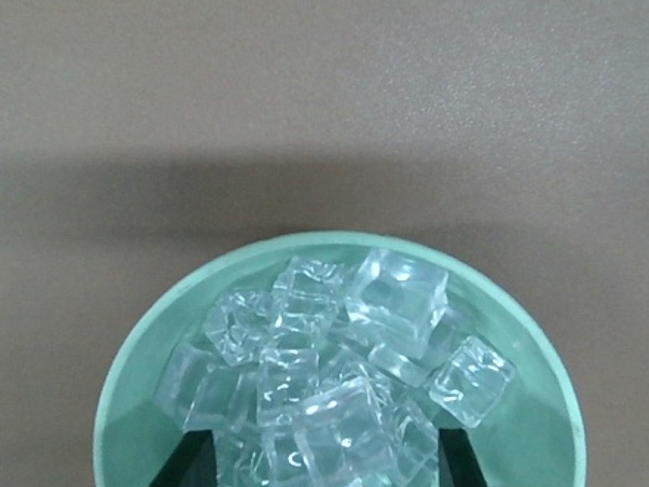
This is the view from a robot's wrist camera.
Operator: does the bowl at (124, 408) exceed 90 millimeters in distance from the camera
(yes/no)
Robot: yes
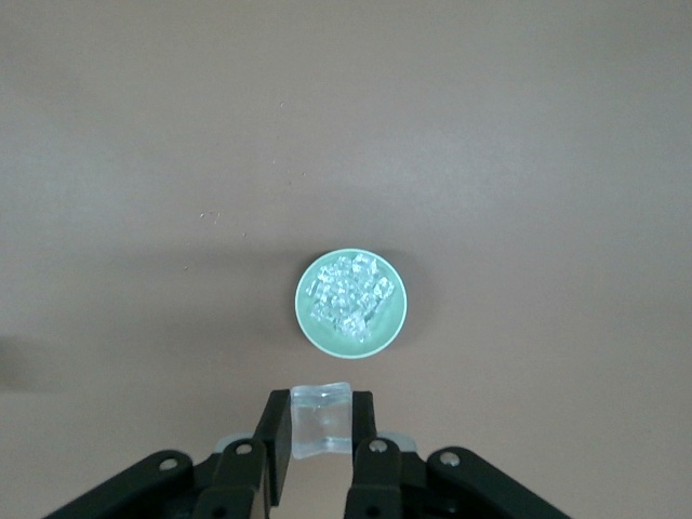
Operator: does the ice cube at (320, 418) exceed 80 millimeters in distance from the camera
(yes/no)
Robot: yes
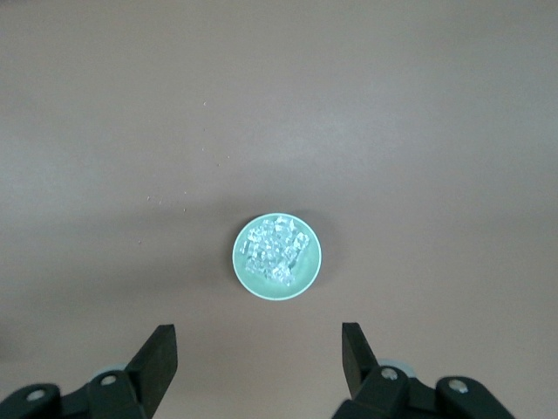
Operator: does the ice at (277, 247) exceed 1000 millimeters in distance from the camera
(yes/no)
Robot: no
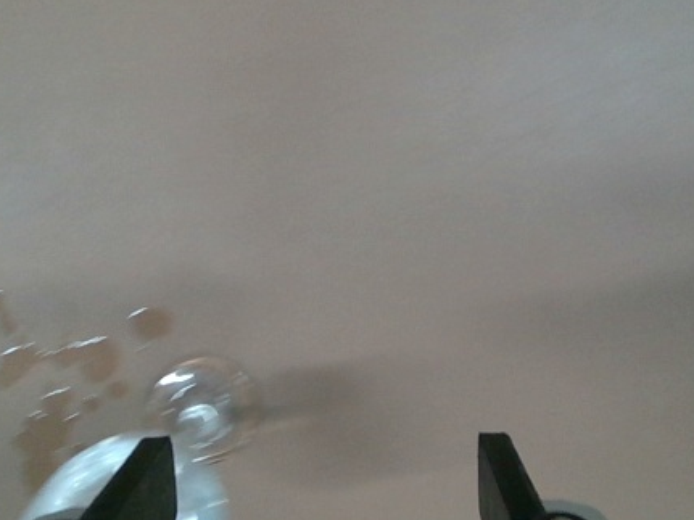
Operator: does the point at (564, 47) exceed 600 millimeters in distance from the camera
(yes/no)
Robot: no
